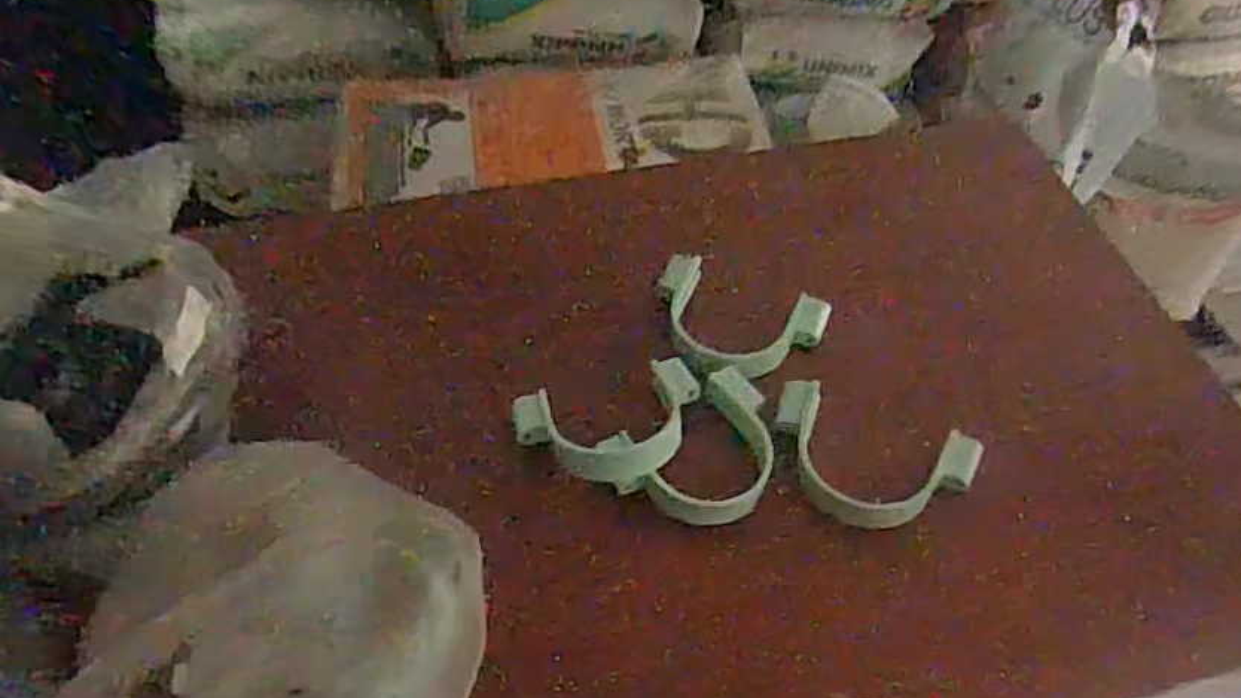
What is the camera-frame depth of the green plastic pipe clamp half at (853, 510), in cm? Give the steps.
Edges: (774, 417), (971, 486)
Real size across the line of sight: about 12.5 cm
Size in the image = sqrt((971 - 774)^2 + (486 - 417)^2) = 209 px
Focal length: about 870 px
Distance from the camera = focal length * real size / size in the image = 870 * 12.5 / 209 = 52.0 cm
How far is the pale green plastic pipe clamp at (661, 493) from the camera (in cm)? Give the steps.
Edges: (758, 392), (662, 513)
Real size across the line of sight: about 9.3 cm
Size in the image = sqrt((758 - 662)^2 + (513 - 392)^2) = 154 px
Distance from the camera = focal length * real size / size in the image = 870 * 9.3 / 154 = 52.5 cm
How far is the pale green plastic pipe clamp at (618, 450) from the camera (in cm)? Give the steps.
Edges: (514, 435), (700, 389)
Real size across the line of sight: about 11.4 cm
Size in the image = sqrt((700 - 514)^2 + (435 - 389)^2) = 192 px
Distance from the camera = focal length * real size / size in the image = 870 * 11.4 / 192 = 51.7 cm
